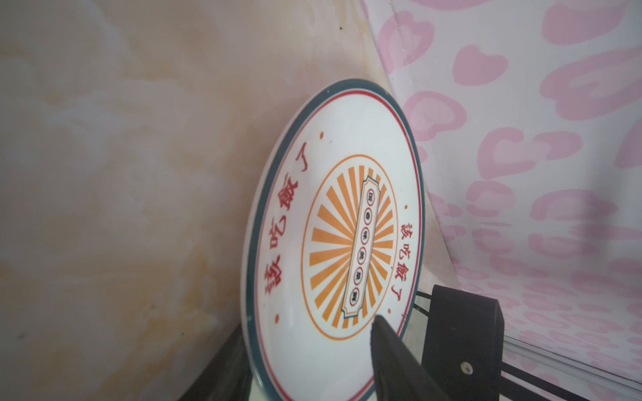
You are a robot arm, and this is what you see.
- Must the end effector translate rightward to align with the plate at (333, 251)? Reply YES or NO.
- YES
